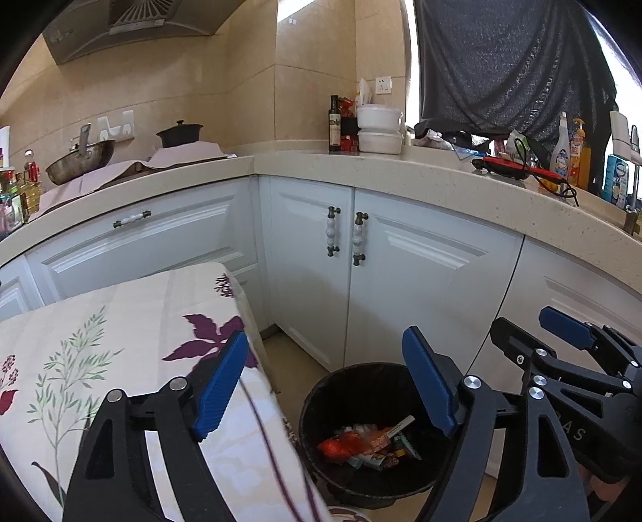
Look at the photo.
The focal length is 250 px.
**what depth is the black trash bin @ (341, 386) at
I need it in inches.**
About 17.1in

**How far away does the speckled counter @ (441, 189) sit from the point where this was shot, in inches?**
About 13.0in

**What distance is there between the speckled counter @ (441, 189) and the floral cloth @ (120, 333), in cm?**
About 51.8cm

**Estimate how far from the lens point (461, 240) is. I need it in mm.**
About 361mm

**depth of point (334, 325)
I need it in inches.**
About 28.2in

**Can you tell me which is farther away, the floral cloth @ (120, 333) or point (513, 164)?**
Point (513, 164)

